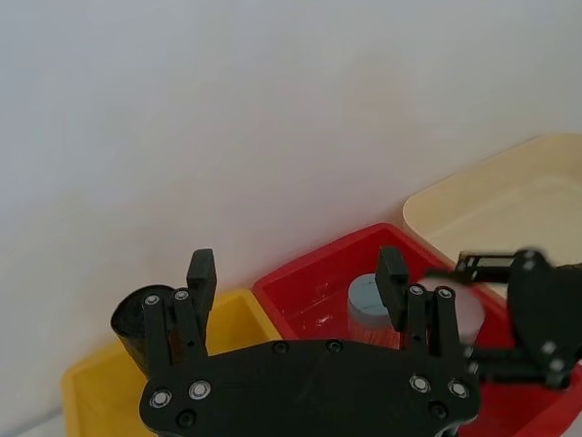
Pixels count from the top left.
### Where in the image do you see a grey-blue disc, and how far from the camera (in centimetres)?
(367, 297), 35.0cm

